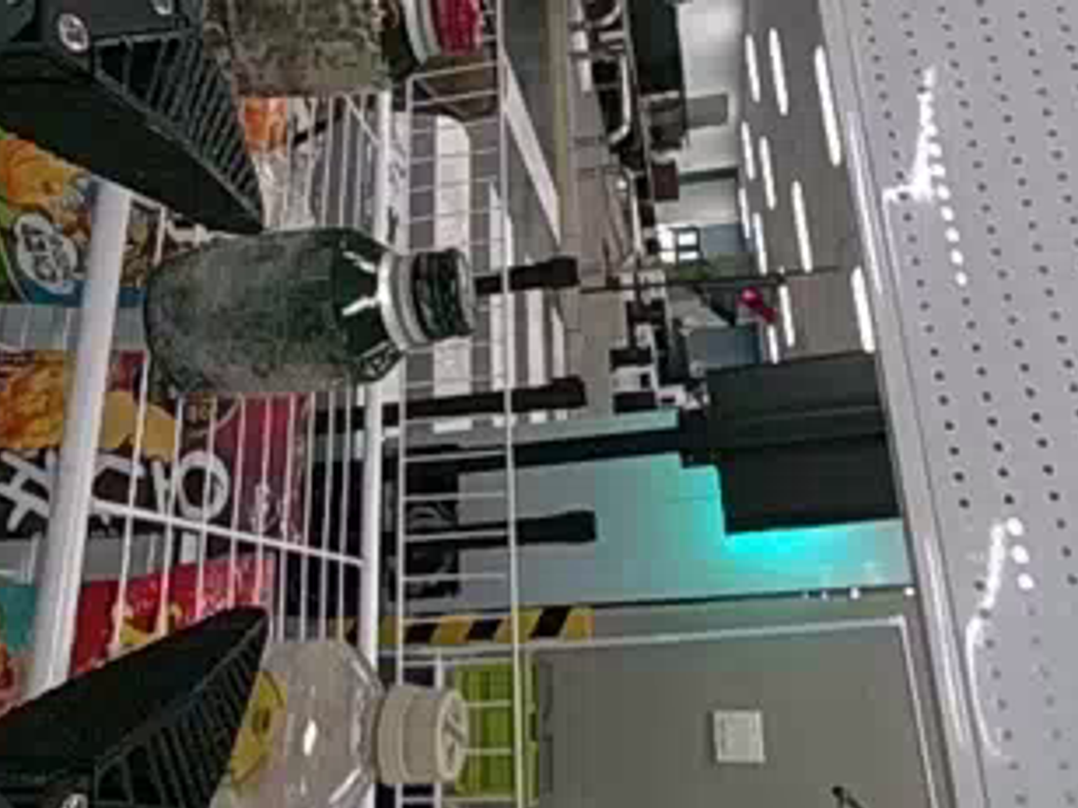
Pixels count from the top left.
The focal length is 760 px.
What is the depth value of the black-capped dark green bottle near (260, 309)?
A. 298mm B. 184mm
A
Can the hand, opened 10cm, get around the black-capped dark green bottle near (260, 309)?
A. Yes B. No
A
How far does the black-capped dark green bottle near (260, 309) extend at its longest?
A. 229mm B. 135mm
B
